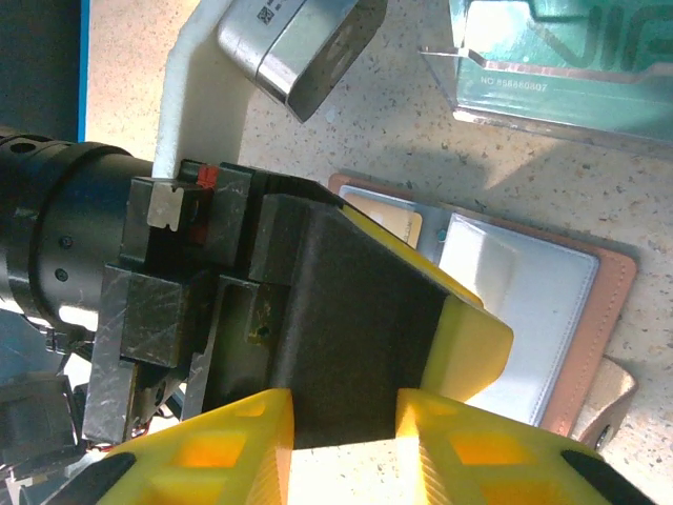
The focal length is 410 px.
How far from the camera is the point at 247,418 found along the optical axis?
7.6 centimetres

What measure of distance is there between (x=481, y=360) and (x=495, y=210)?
10.2 centimetres

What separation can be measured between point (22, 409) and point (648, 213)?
471 mm

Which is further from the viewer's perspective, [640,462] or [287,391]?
[640,462]

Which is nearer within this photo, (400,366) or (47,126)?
(400,366)

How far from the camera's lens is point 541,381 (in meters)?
0.169

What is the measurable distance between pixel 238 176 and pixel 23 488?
42.0 centimetres

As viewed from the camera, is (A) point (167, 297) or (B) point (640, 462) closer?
(A) point (167, 297)

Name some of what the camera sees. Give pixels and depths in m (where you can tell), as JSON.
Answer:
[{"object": "teal card", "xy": [557, 53], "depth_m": 0.140}, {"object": "yellow-tan credit card", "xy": [384, 218]}]

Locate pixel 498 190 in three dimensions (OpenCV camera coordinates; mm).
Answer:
(73, -30, 185)

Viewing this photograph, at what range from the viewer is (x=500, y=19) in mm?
147

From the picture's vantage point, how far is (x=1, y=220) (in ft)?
0.356

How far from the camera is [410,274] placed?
9.0cm

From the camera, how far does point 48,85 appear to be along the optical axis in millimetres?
561

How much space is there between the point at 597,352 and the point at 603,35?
11.2 cm

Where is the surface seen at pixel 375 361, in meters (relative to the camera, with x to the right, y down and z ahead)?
(0.009, 0.024, 0.093)

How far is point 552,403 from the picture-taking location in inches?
6.58

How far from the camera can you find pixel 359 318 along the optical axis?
0.093 metres
